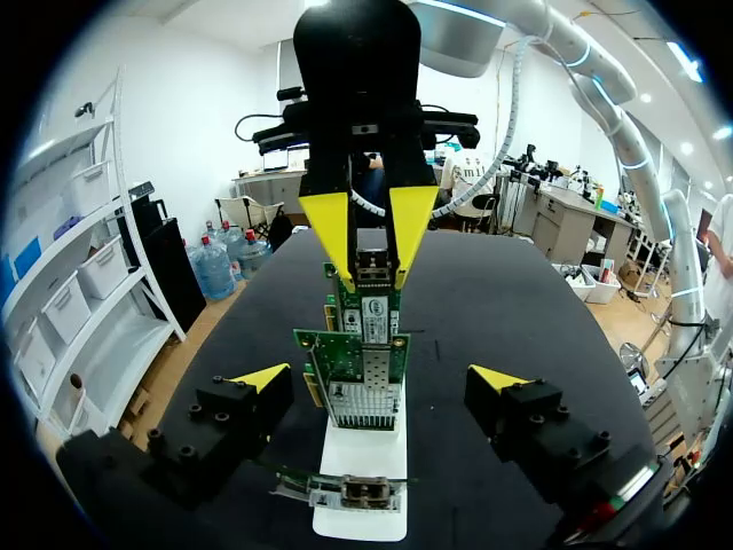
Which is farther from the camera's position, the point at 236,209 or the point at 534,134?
the point at 534,134

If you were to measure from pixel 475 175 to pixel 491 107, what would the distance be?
56.68 inches

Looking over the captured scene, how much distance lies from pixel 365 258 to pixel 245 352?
0.284 m

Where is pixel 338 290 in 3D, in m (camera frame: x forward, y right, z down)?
(0.203, -0.033, 0.009)

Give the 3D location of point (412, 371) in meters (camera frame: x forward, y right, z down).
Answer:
(0.277, 0.043, 0.112)

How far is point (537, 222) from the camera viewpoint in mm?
1726

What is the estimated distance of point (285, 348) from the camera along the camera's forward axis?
0.997ft

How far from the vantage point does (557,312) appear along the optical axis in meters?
0.355

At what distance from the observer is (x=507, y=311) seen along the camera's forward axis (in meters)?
0.366

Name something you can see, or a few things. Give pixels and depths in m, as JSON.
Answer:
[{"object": "optical module", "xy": [369, 267], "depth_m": 0.100}]

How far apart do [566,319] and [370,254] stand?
428mm

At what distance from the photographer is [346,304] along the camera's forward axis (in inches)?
8.28

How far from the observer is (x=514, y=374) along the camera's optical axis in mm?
261

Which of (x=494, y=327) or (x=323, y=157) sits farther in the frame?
(x=494, y=327)

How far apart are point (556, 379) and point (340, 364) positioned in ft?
0.968

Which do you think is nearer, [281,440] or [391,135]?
[391,135]

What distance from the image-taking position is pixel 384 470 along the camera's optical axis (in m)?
0.170

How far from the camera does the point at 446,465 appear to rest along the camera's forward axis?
17.5cm
